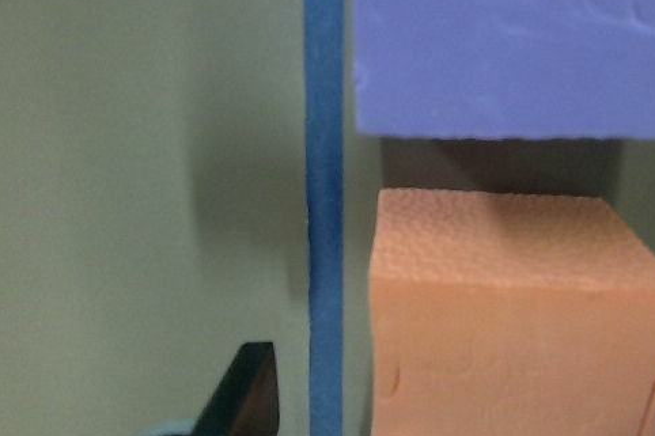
<question>Tell me the horizontal and vertical moves to align the end effector with the purple block located at column 533, row 4.
Options: right 0.7 centimetres, up 8.0 centimetres | right 0.7 centimetres, down 8.0 centimetres</question>
<answer>right 0.7 centimetres, up 8.0 centimetres</answer>
<question>whats the distance gripper tips -> the orange block located at column 526, row 315
Options: 2.1 centimetres | 4.5 centimetres</question>
<answer>4.5 centimetres</answer>
